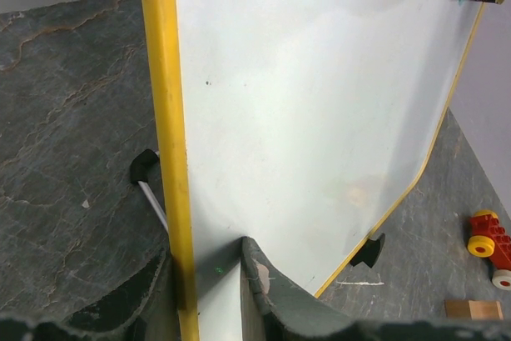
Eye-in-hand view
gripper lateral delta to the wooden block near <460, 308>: 27 cm right
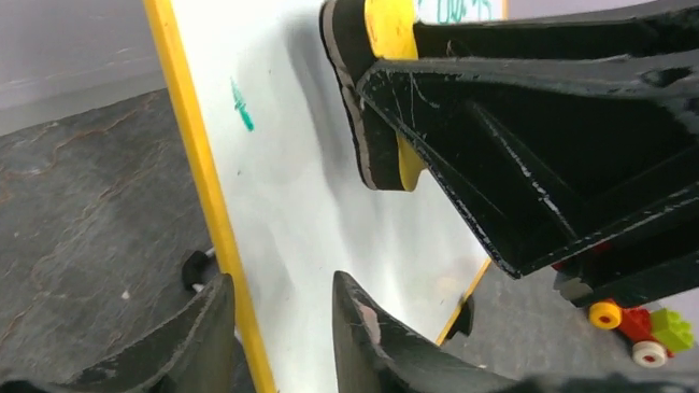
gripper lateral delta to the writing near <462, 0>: 12 cm right
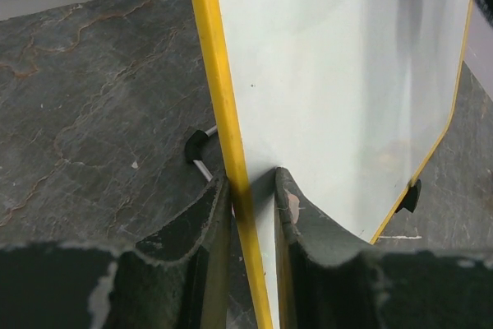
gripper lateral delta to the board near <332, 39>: 4 cm right
